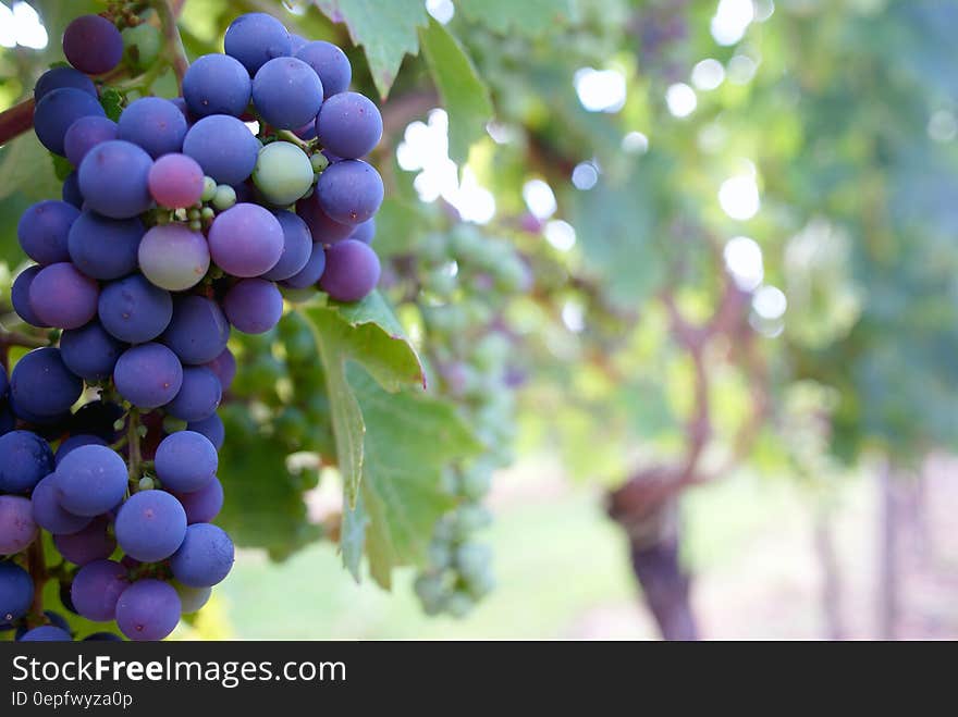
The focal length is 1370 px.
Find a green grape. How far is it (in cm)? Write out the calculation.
Pixel: (282, 173)
Edge pixels: (279, 141), (286, 206)
Apparent span = sqrt((286 - 279)^2 + (206 - 141)^2) = 65 px
Real span ≈ 1.3 cm
Distance from the camera = focal length * real span / apparent span = 1370 * 1.3 / 65 = 27.4 cm
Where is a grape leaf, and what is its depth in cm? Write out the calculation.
Pixel: (376, 356)
Edge pixels: (349, 506), (367, 297)
Apparent span = sqrt((367 - 349)^2 + (506 - 297)^2) = 210 px
Real span ≈ 4.8 cm
Distance from the camera = focal length * real span / apparent span = 1370 * 4.8 / 210 = 31.3 cm
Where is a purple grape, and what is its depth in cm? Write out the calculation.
Pixel: (117, 180)
Edge pixels: (106, 141), (126, 218)
Apparent span = sqrt((126 - 106)^2 + (218 - 141)^2) = 80 px
Real span ≈ 1.5 cm
Distance from the camera = focal length * real span / apparent span = 1370 * 1.5 / 80 = 25.7 cm
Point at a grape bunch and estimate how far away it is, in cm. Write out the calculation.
Pixel: (477, 388)
Edge pixels: (461, 614), (474, 229)
Apparent span = sqrt((474 - 461)^2 + (614 - 229)^2) = 385 px
Real span ≈ 15.7 cm
Distance from the camera = focal length * real span / apparent span = 1370 * 15.7 / 385 = 55.9 cm
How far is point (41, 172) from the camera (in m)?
0.331
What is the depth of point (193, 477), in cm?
27.5
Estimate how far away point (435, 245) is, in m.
0.547
